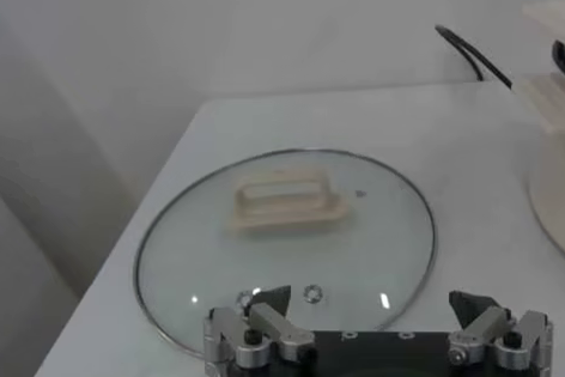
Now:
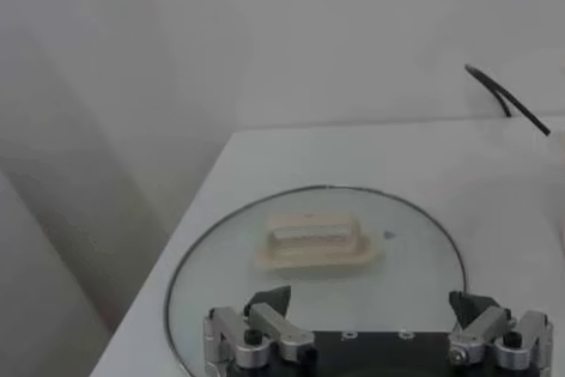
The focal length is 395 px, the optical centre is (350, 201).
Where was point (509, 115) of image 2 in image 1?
[481, 78]
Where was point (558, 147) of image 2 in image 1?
[521, 96]
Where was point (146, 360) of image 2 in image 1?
[117, 321]
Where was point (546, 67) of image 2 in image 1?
[516, 29]
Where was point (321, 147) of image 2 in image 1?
[292, 113]
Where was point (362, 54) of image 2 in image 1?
[331, 17]
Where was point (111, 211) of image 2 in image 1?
[80, 187]
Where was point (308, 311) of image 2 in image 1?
[279, 268]
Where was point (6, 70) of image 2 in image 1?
out of view
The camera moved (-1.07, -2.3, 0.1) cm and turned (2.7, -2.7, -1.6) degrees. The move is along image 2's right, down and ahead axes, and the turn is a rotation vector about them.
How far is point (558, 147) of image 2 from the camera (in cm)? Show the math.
In image 1: (521, 96)
Lens distortion: small
With the camera's turn undone = (521, 96) rotated by (-2.7, 2.7, 1.6) degrees = (544, 119)
Disparity in y = 119 − 147 = -28 px
Pixels from centre = 119 − 201 = -82 px
Depth = (focal length × move down − pixels from centre × move ahead) ÷ disparity = (395 × (-2.3) − (-82) × 0.1) ÷ (-28) = (-908.5 − (-8.2)) ÷ (-28) = -900.3 ÷ (-28) = 32.2 cm
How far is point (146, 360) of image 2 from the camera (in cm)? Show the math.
In image 1: (117, 321)
Lens distortion: small
With the camera's turn undone = (117, 321) rotated by (-2.7, 2.7, 1.6) degrees = (135, 332)
Disparity in y = 332 − 360 = -28 px
Pixels from centre = 332 − 201 = 131 px
Depth = (focal length × move down − pixels from centre × move ahead) ÷ disparity = (395 × (-2.3) − 131 × 0.1) ÷ (-28) = (-908.5 − 13.1) ÷ (-28) = -921.6 ÷ (-28) = 32.9 cm
